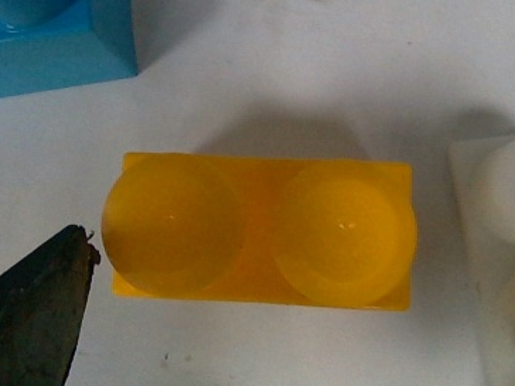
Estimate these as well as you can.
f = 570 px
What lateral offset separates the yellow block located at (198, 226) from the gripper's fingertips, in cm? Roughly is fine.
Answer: left 2
